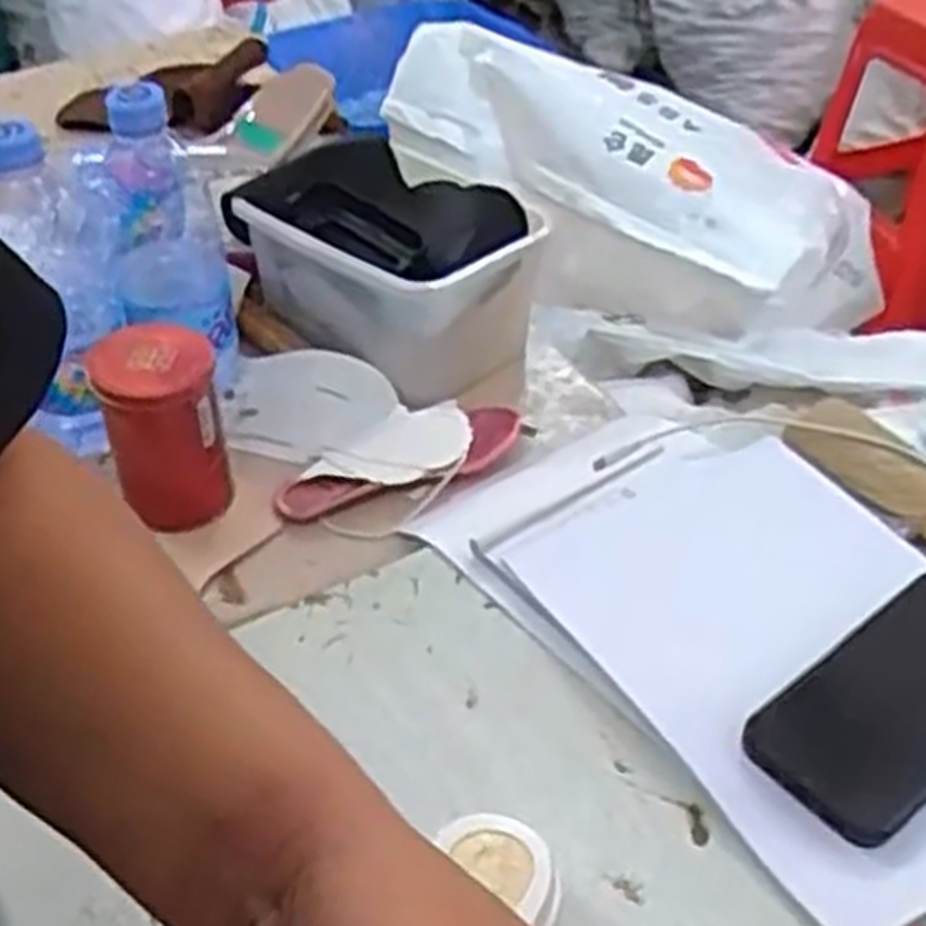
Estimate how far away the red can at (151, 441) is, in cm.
68.6
